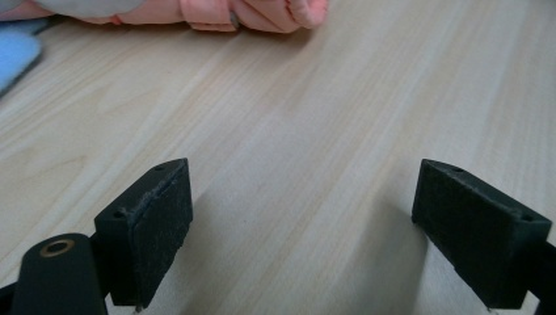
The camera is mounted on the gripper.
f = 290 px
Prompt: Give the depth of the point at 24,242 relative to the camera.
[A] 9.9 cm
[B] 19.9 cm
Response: A

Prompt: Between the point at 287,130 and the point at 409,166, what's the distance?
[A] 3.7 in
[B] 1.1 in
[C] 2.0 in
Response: C

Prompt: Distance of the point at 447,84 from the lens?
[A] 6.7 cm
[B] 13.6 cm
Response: B

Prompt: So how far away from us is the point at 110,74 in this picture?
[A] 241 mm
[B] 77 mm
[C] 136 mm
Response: C

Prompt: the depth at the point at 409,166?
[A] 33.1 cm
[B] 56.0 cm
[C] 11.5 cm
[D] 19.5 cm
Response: C

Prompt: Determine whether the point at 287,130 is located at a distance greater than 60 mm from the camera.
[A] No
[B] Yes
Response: B

